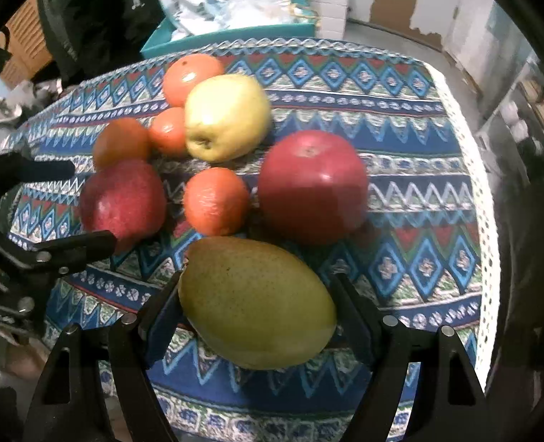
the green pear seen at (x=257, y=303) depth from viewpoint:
7.5 centimetres
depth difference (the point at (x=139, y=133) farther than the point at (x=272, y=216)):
3.0 centimetres
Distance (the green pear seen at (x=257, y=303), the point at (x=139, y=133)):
17.3 centimetres
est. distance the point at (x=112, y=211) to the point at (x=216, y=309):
9.4 centimetres
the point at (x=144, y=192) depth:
12.8 centimetres
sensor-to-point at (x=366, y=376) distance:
11.3 centimetres
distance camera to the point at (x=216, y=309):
7.5 centimetres
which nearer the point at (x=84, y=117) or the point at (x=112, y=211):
the point at (x=112, y=211)
